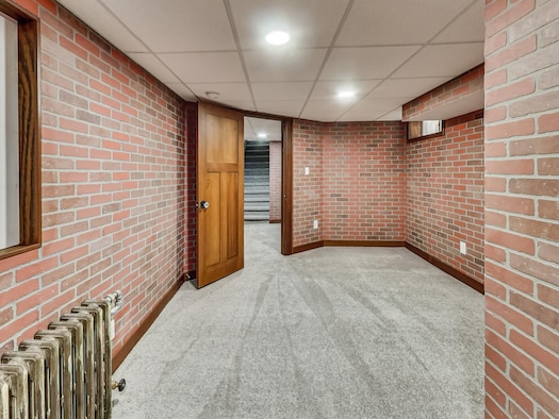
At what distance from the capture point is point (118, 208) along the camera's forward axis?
6.70 ft

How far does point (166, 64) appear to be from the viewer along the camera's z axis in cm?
231

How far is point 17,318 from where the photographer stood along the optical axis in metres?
1.19

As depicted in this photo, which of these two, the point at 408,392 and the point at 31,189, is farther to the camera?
the point at 408,392

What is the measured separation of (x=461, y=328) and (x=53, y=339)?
290cm

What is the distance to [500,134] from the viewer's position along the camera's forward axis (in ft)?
4.06

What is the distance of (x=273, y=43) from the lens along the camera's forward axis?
199 centimetres

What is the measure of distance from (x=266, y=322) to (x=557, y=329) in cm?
202

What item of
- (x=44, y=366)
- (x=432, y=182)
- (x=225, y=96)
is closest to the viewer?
(x=44, y=366)

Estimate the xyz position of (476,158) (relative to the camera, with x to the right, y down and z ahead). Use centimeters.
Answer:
(225, -58, 365)

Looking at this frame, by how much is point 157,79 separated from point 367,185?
402 centimetres

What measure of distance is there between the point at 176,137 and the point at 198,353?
2.24 metres

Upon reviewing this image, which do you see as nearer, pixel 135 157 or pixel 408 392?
pixel 408 392

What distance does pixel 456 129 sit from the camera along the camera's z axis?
402 centimetres

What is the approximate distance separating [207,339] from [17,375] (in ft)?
4.86

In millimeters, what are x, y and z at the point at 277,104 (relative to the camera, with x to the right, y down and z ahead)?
(-43, -1336, 3812)

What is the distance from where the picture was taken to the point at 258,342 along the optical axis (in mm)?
2318

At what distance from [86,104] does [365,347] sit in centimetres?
251

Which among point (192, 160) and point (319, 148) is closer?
point (192, 160)

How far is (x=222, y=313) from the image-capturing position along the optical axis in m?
2.81

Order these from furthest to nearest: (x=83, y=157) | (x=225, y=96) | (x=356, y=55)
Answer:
(x=225, y=96)
(x=356, y=55)
(x=83, y=157)

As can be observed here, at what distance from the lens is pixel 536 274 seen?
3.56 ft

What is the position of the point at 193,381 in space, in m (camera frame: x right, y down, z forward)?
(-0.55, 1.08, 1.84)
